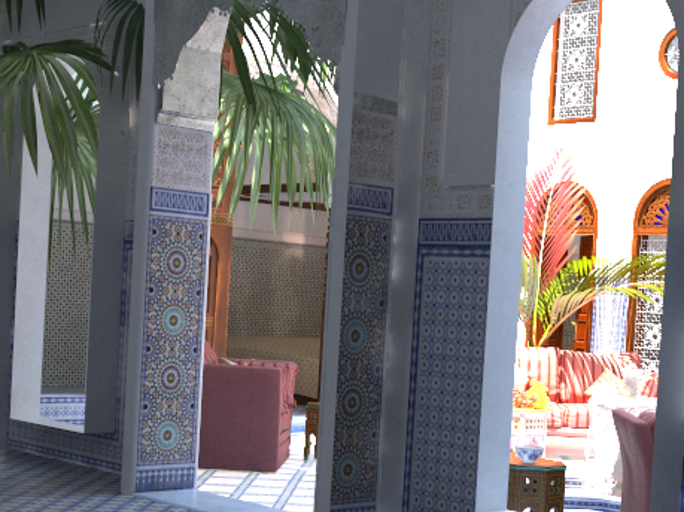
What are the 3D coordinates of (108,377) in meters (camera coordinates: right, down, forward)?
(-1.01, 0.53, 5.78)

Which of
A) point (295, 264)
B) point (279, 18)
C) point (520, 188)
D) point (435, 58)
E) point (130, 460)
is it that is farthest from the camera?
point (295, 264)

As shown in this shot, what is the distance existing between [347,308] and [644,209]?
17.7 feet

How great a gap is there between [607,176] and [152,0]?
5.12 m

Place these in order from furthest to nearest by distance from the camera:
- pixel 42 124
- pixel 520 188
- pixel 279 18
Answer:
pixel 42 124 → pixel 279 18 → pixel 520 188

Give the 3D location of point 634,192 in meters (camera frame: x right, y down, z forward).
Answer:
(2.12, -0.46, 9.40)

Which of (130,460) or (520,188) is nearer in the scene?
(520,188)

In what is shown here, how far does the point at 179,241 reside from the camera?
5.29m

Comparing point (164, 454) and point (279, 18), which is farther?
point (279, 18)

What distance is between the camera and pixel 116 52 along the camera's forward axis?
575 centimetres

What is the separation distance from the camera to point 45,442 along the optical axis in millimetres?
6236

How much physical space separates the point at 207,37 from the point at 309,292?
23.4ft

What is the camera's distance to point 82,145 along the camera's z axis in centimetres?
729

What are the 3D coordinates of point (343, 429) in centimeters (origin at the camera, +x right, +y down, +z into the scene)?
(1, 59, 443)

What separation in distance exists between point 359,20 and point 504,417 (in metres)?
1.43

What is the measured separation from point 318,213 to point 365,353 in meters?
7.94

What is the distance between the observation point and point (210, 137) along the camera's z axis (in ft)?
17.7

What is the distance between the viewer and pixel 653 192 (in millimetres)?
9293

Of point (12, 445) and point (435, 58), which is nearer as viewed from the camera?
point (435, 58)

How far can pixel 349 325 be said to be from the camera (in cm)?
444

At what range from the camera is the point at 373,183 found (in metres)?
4.51

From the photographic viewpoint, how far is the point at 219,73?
537 cm

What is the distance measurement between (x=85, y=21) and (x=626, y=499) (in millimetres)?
3271
